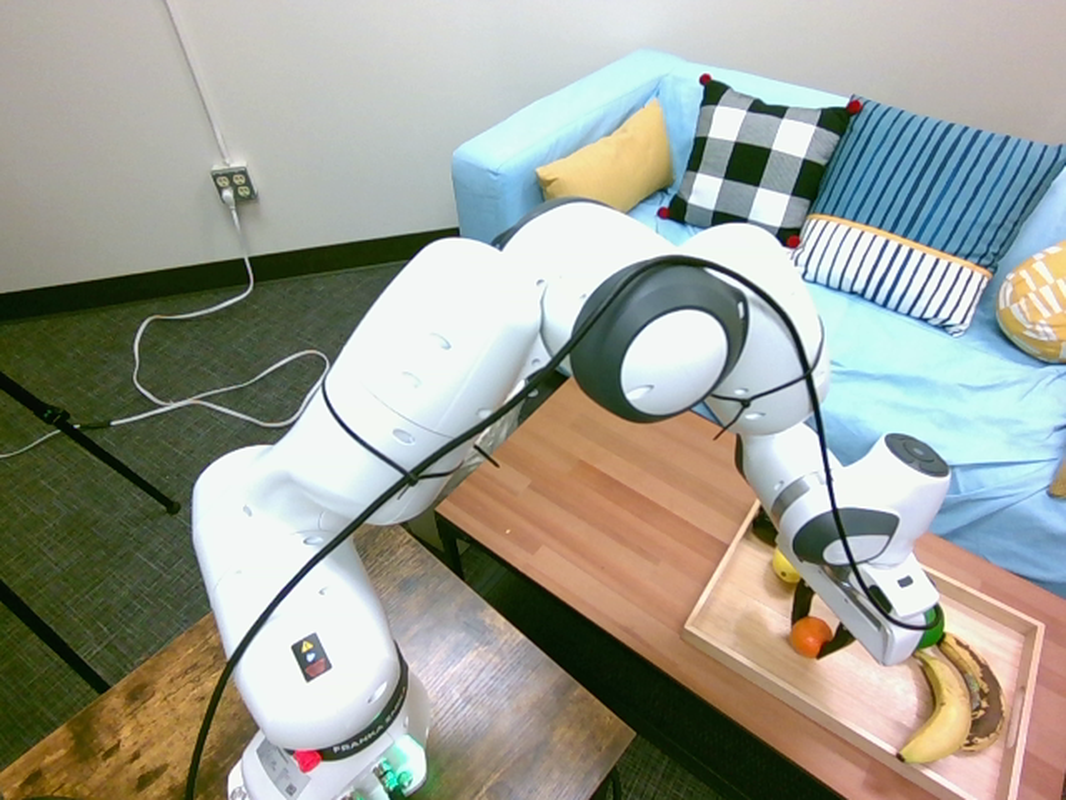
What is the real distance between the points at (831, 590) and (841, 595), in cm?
1.6
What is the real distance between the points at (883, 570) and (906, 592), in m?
0.030
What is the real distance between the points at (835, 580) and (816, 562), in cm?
15.5
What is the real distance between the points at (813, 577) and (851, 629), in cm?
7.3
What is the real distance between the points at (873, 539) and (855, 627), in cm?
18.6
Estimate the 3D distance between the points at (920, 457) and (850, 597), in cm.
21.4
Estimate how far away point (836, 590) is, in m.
0.802
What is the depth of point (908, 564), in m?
0.738
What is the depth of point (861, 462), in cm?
67.7
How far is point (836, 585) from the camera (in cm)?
80.1
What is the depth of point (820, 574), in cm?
82.5
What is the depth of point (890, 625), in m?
0.722
